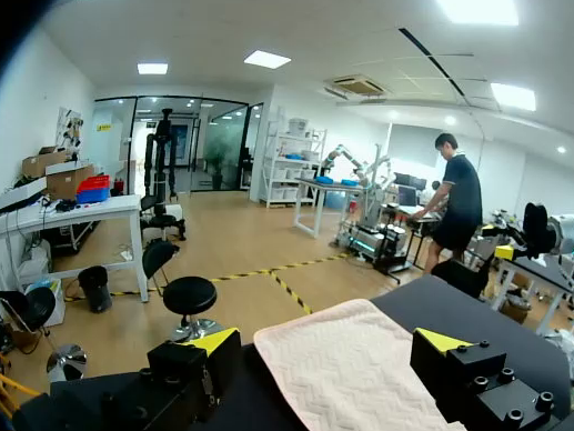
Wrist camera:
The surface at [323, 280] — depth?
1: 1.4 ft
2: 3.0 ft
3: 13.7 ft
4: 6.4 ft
4: 6.4 ft
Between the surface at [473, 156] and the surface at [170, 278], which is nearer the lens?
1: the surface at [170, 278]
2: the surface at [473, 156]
1: the surface at [170, 278]
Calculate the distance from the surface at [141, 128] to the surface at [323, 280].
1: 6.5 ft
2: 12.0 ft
2: 12.0 ft
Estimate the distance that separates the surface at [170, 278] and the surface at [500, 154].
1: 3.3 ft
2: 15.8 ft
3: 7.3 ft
2: 15.8 ft
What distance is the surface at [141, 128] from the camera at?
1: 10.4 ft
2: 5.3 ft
1: 10.4 ft
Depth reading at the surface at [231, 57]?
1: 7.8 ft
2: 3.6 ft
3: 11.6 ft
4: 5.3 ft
1: 7.8 ft
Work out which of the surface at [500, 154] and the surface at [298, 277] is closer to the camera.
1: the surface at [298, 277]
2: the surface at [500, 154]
1: the surface at [298, 277]
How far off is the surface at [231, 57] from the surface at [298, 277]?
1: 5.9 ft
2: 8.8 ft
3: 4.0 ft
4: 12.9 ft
2: 8.8 ft
